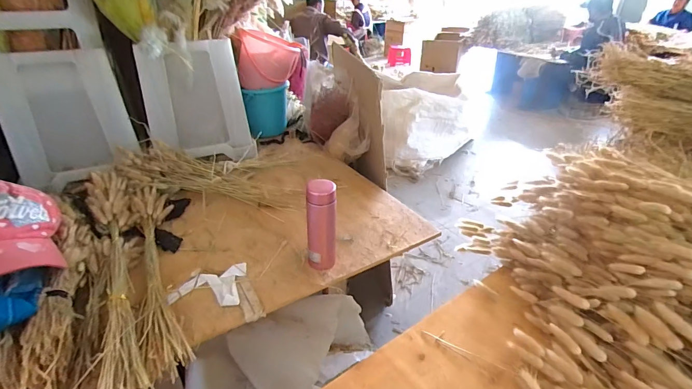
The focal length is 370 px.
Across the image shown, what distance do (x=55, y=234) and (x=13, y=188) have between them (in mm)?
117

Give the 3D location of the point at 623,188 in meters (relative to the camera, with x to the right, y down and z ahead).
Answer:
(0.477, -0.010, 0.630)

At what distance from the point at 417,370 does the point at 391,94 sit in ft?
6.21

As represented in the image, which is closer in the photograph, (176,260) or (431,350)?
(431,350)

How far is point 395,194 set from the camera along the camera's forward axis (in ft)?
6.76

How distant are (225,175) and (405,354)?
66.2cm

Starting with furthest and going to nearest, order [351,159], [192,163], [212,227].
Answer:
[351,159]
[192,163]
[212,227]

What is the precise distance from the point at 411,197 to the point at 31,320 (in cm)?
171.5

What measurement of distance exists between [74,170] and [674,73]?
59.14 inches

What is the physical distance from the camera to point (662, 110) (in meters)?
0.93

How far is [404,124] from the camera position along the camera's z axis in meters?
2.22

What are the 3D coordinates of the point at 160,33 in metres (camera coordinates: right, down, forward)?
(-0.437, -0.378, 0.862)

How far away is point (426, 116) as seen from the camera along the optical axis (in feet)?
7.25

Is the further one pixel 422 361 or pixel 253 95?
pixel 253 95

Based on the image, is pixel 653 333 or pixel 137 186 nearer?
pixel 653 333

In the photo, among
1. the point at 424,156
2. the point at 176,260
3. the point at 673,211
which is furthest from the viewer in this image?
the point at 424,156

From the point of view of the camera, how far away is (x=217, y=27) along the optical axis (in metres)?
1.07

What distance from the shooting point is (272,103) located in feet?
4.21

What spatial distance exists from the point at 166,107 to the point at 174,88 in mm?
56

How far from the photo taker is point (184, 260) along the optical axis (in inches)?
30.67

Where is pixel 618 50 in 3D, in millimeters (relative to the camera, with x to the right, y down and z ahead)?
(734, -388, 986)

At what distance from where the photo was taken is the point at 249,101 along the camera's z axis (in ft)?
4.01

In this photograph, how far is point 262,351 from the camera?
1038mm
